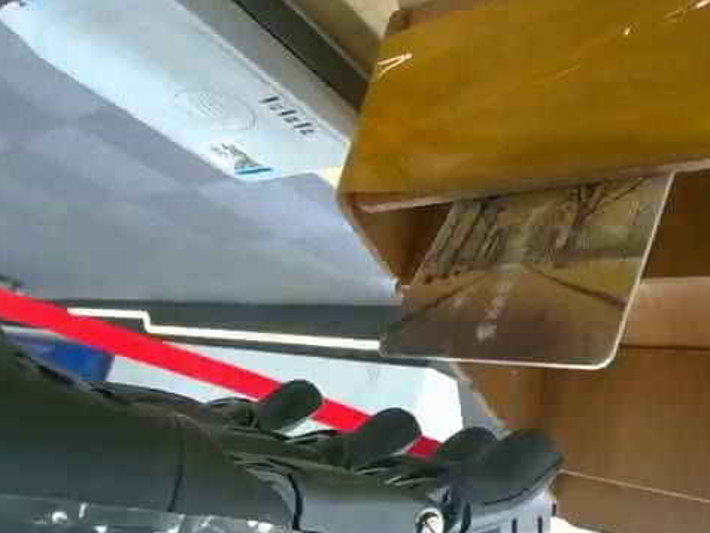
The camera sees pixel (393,132) at a depth of 17.9 centimeters.
Relative to the camera, pixel (551,199) sits at a depth of 13.9 centimeters.
distance from pixel (551,199) to pixel (603,335) is roughly 4.2 centimeters
Looking at pixel (603,335) and pixel (583,500), the one further back is pixel (583,500).
Depth comparison of pixel (452,58) and pixel (634,175): the farther is pixel (452,58).
